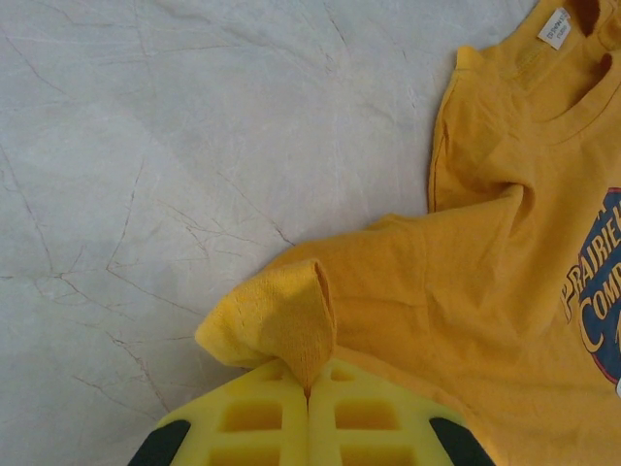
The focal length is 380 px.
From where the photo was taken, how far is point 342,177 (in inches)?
6.90

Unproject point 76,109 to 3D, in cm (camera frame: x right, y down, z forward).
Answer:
(-7.5, -4.1, 12.4)

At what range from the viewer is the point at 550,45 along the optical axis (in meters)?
0.27

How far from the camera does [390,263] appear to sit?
167mm

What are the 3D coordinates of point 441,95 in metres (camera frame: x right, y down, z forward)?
(0.077, -0.079, 0.215)

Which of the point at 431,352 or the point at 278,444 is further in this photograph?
the point at 431,352

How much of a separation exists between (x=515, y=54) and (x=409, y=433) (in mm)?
276

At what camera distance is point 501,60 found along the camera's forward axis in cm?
24.3

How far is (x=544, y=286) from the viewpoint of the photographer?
0.725ft

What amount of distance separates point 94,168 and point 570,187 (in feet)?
0.94

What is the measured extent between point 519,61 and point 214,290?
251mm

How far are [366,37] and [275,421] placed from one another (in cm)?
18.3

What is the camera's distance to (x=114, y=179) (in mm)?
128

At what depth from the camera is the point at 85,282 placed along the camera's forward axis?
121 millimetres

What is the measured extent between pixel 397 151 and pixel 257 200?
0.271ft

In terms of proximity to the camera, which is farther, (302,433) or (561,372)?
(561,372)

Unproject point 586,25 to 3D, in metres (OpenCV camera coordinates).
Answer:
(0.219, -0.162, 0.294)

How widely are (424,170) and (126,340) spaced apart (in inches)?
6.34

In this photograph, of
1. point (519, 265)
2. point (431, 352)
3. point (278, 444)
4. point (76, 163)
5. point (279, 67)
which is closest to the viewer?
point (278, 444)

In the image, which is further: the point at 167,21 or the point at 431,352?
the point at 431,352

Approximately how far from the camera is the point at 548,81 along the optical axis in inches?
10.44

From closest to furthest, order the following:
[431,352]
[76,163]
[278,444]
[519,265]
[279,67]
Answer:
1. [278,444]
2. [76,163]
3. [279,67]
4. [431,352]
5. [519,265]

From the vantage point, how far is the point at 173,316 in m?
0.13
